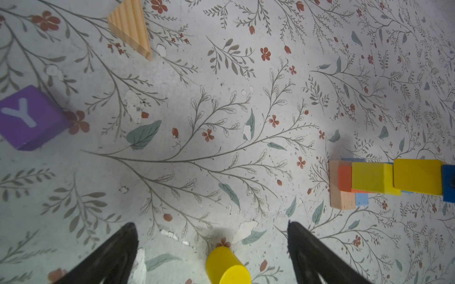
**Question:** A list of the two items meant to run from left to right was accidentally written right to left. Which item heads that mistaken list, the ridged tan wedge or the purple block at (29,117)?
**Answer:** The ridged tan wedge

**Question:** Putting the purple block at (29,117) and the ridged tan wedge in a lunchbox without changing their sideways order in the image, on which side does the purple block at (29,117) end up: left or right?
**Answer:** Left

